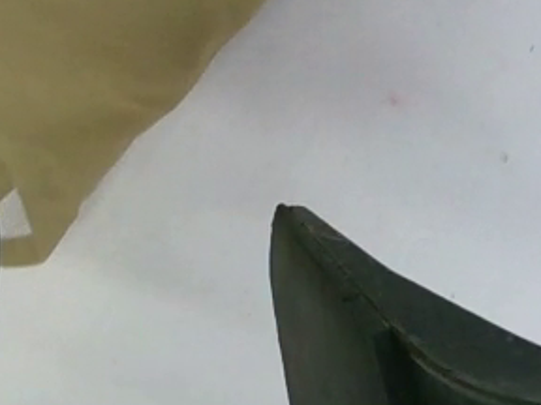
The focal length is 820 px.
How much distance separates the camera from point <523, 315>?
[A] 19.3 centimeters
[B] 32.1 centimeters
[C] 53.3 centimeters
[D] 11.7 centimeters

B

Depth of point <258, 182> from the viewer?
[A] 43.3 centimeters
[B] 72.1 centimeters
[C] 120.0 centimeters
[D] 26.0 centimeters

D

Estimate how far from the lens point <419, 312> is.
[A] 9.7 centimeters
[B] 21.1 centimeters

A

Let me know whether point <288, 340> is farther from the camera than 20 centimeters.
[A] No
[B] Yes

A

